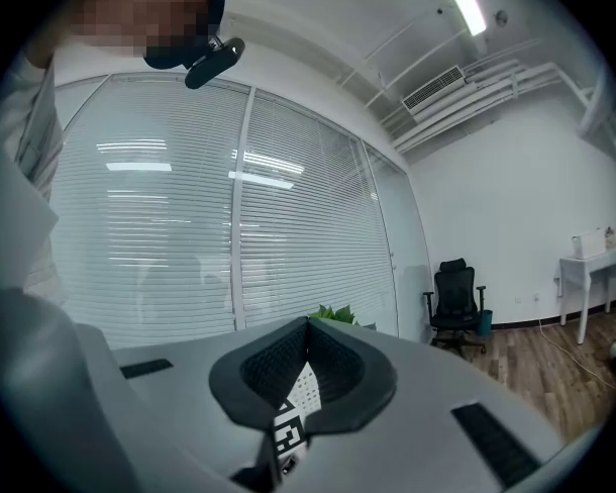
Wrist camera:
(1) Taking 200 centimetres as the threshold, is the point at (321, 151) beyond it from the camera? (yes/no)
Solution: No.
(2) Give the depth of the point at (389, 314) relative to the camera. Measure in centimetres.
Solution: Approximately 98.9 centimetres.
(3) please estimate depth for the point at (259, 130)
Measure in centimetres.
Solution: Approximately 74.0 centimetres.
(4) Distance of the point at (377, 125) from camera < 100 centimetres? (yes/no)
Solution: No.
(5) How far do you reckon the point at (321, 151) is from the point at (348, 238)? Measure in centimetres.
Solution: Approximately 65.4 centimetres.
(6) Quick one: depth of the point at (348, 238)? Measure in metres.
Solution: Approximately 0.916 metres.
